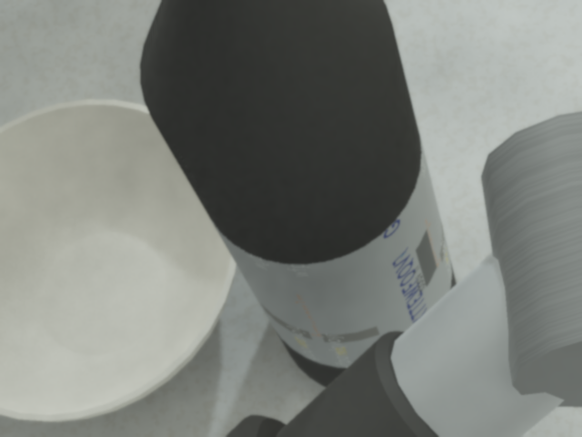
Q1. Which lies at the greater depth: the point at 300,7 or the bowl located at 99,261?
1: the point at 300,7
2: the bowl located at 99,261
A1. 2: the bowl located at 99,261

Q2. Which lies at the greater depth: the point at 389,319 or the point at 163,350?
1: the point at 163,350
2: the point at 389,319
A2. 1: the point at 163,350

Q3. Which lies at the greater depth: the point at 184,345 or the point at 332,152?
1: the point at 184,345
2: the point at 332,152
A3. 1: the point at 184,345

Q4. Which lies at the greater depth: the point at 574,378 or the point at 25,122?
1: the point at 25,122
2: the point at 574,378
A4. 1: the point at 25,122

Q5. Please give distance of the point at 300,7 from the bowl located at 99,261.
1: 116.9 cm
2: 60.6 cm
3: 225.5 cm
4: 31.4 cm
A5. 4: 31.4 cm

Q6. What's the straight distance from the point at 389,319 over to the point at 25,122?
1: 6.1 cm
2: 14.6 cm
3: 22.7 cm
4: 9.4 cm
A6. 3: 22.7 cm

